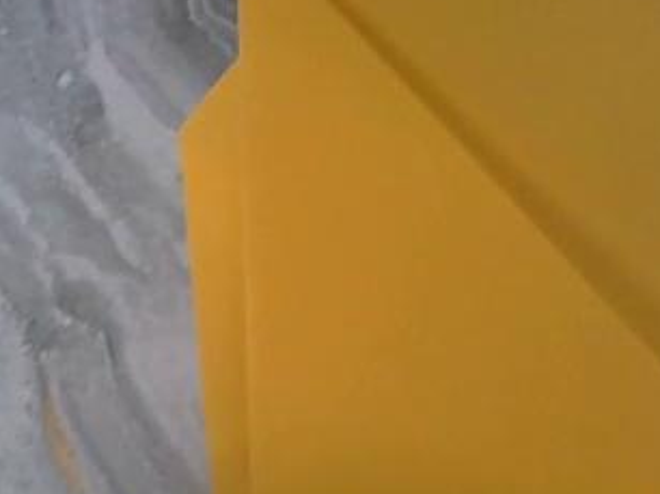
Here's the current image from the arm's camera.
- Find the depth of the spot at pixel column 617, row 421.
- 10.8 cm
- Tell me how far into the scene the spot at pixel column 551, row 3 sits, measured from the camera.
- 12.9 cm
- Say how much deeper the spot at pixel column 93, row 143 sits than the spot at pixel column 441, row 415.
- 2.8 cm
